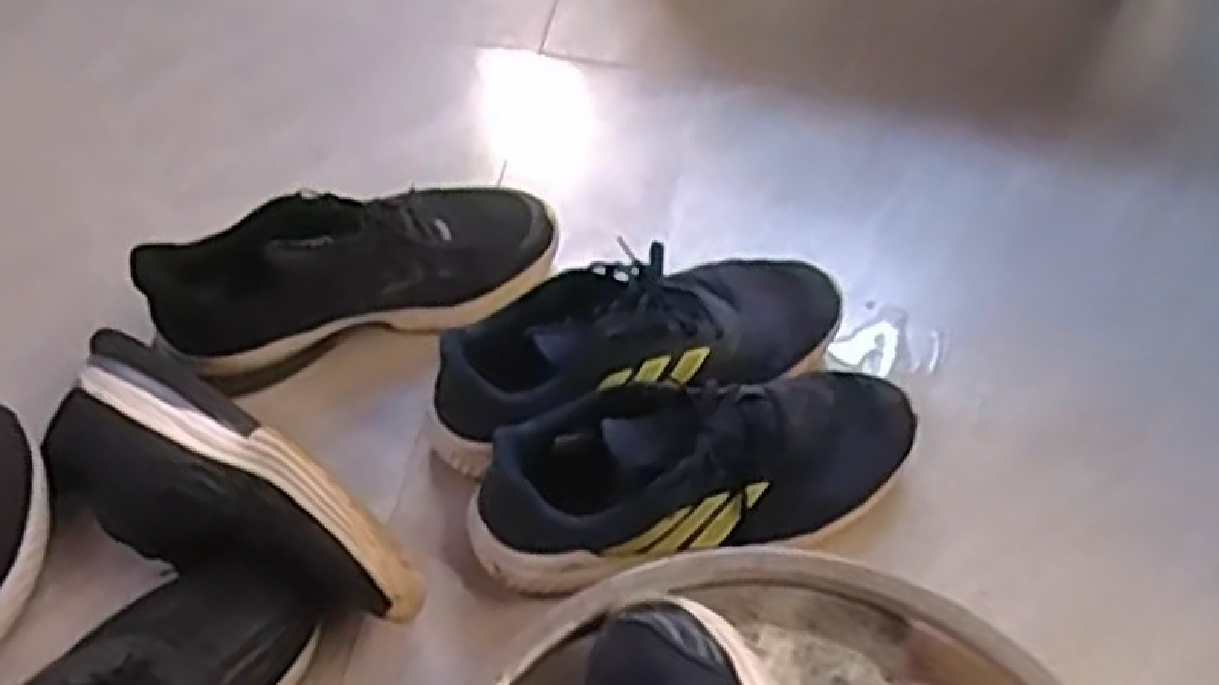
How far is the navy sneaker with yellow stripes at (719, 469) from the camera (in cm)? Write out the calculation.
Edges: (466, 515), (916, 422)
Physical size parallel to the image plane ≈ 29.3 cm
Apparent size = √((916 - 466)² + (515 - 422)²) = 460 px
Focal length ≈ 1150 px
Distance = focal length × physical size / apparent size = 1150 × 29.3 / 460 = 73.2 cm
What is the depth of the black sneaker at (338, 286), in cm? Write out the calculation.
Edges: (149, 313), (557, 224)
Physical size parallel to the image plane ≈ 30.1 cm
Apparent size = √((557 - 149)² + (313 - 224)²) = 418 px
Distance = focal length × physical size / apparent size = 1150 × 30.1 / 418 = 82.8 cm
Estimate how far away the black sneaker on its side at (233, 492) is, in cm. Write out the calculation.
Edges: (71, 388), (411, 619)
Physical size parallel to the image plane ≈ 25.9 cm
Apparent size = √((411 - 71)² + (619 - 388)²) = 411 px
Distance = focal length × physical size / apparent size = 1150 × 25.9 / 411 = 72.5 cm
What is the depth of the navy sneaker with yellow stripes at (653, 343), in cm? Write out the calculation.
Edges: (429, 419), (836, 286)
Physical size parallel to the image plane ≈ 29.1 cm
Apparent size = √((836 - 429)² + (419 - 286)²) = 428 px
Distance = focal length × physical size / apparent size = 1150 × 29.1 / 428 = 78.2 cm
